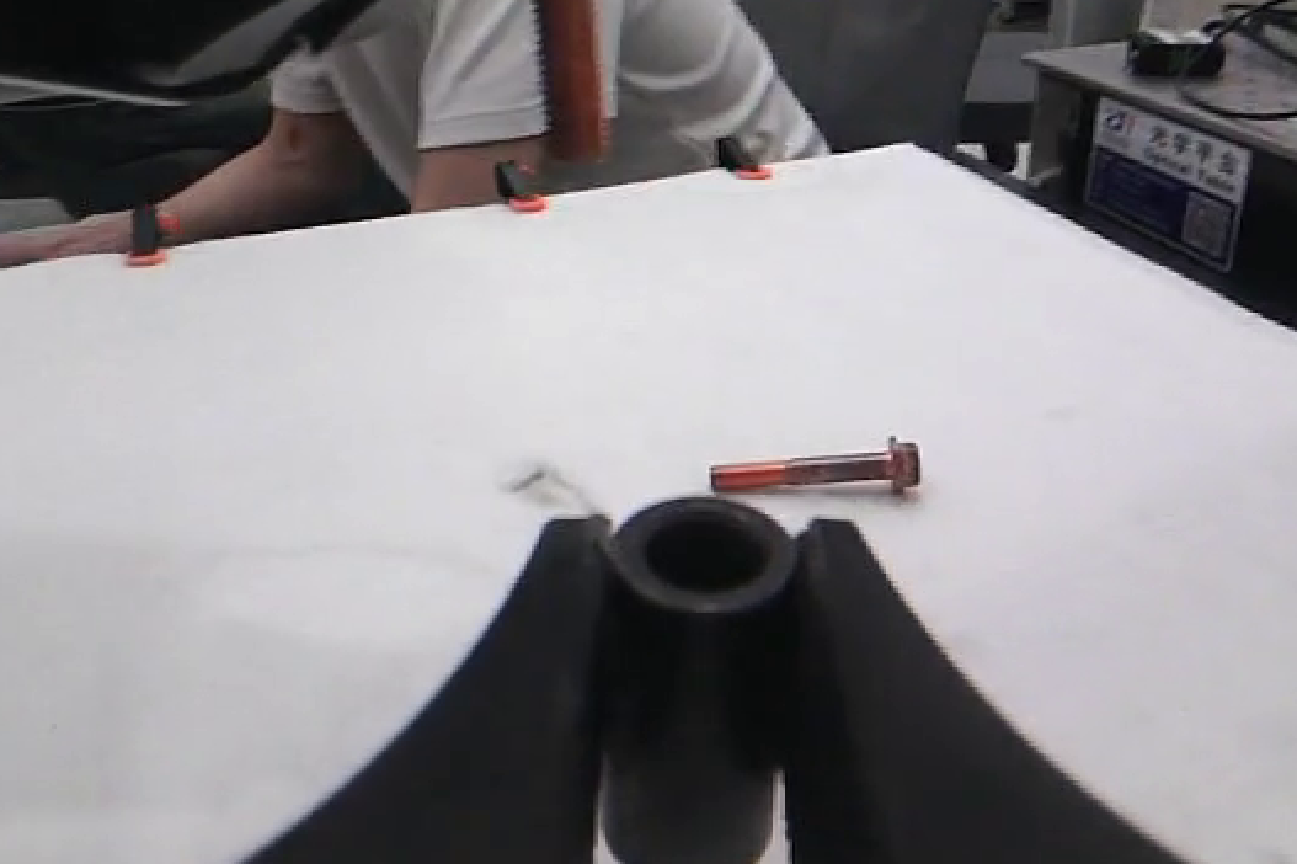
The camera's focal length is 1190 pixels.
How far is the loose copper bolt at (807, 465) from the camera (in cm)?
41.4
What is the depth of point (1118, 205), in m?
0.73
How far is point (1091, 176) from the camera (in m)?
0.75
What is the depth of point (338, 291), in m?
0.56
